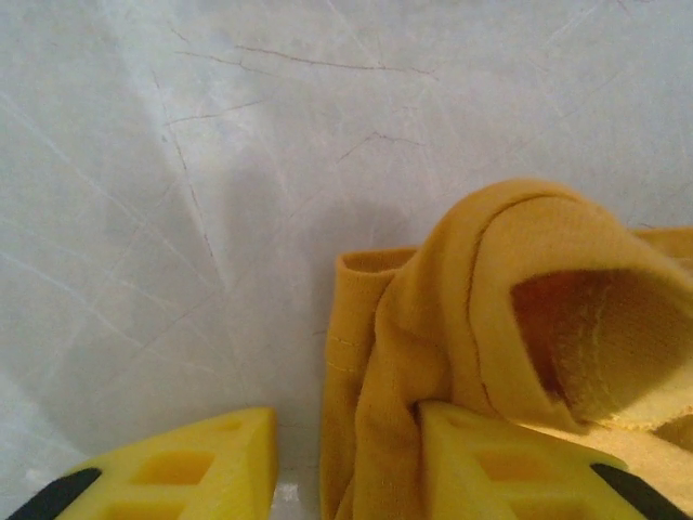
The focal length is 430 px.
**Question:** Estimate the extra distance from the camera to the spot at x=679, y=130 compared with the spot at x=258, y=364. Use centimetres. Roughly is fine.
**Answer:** 3 cm.

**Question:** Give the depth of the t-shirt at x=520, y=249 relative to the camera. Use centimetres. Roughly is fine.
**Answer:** 6 cm.

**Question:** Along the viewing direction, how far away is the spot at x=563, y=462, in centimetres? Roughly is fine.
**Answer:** 6 cm.

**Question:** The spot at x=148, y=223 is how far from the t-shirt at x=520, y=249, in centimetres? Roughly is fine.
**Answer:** 6 cm.

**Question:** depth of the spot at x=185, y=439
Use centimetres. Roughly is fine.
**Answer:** 7 cm.

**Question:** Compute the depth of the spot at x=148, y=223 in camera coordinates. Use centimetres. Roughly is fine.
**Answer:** 8 cm.

